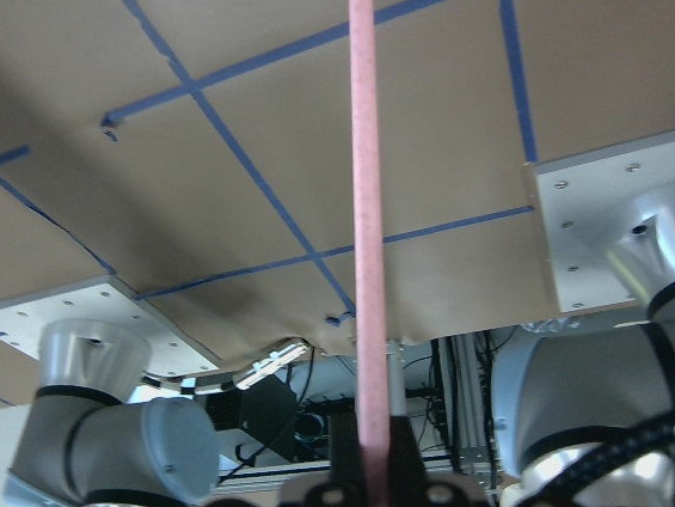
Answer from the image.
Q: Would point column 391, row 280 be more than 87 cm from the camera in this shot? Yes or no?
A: no
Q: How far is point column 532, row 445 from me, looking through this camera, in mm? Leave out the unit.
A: 448
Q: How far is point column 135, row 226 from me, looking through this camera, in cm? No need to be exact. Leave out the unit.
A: 59
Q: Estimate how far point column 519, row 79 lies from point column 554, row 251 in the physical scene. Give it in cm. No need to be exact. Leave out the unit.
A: 23
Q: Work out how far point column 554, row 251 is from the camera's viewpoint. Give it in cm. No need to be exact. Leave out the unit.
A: 60
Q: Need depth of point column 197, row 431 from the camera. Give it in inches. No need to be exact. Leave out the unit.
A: 25
